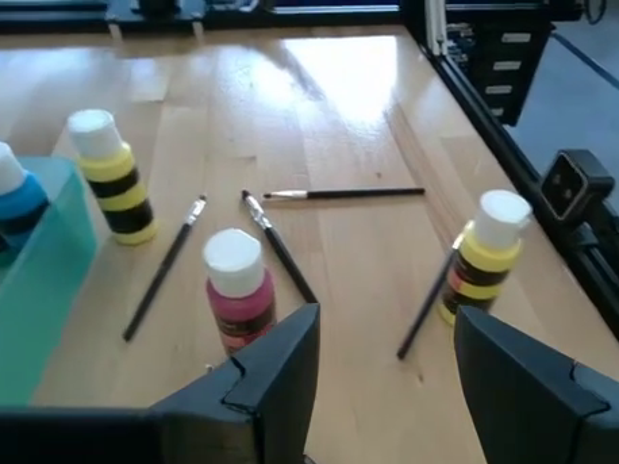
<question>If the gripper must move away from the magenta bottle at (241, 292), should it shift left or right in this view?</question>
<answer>right</answer>
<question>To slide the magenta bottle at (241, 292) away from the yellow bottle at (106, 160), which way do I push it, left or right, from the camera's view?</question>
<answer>right</answer>
